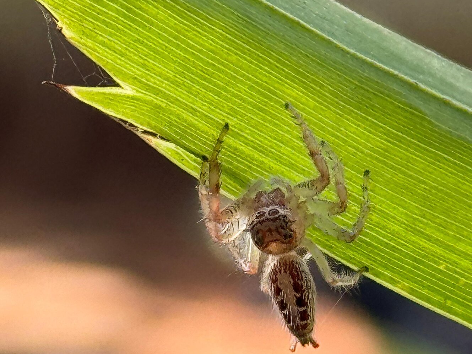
Measured across, the spider @ 283,230 comes to 0.007m.
Judging from the image, the spider @ 283,230 is about 0.011m long.
The depth at the spider @ 283,230 is 0.031m.
